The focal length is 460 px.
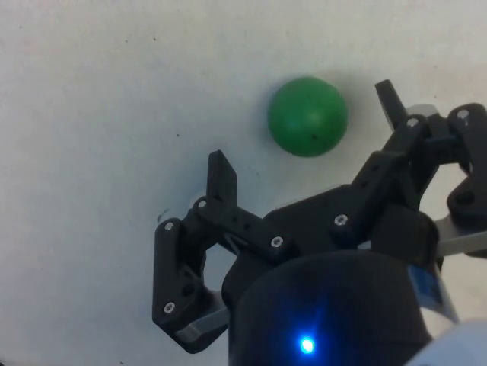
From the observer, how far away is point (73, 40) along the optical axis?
25.2 centimetres

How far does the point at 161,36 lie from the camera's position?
250 mm

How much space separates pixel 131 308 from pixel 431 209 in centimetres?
26.2

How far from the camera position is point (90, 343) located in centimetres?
44.9

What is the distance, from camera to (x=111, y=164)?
1.005ft

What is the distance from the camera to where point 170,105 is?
0.277 metres

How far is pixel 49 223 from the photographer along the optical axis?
0.343 metres

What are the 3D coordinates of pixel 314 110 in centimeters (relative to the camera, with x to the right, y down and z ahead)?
(3.6, -4.2, 24.1)

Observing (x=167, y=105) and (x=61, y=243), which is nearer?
(x=167, y=105)

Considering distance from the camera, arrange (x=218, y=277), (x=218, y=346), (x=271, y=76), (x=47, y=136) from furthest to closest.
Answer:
(x=218, y=346), (x=218, y=277), (x=47, y=136), (x=271, y=76)

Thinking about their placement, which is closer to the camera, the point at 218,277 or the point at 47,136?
the point at 47,136

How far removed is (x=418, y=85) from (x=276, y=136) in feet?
0.290

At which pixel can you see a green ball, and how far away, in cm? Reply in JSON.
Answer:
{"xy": [307, 116], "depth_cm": 24.1}

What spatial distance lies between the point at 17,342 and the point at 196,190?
0.268 m

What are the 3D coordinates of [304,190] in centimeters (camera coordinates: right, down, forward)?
(4.1, -0.1, 32.0)

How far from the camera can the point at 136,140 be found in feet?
0.964

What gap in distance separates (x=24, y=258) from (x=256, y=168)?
0.203 metres

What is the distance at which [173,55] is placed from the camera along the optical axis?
0.842 ft
